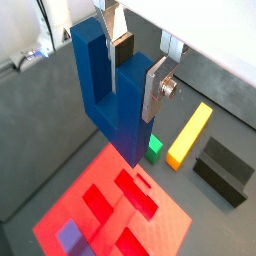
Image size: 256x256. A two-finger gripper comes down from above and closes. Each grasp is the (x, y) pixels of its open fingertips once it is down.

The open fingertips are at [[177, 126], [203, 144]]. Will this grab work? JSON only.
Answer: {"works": true}

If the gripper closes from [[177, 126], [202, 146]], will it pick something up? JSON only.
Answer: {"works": true}

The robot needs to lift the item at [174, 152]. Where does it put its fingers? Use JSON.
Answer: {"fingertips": [[180, 129], [198, 144]]}

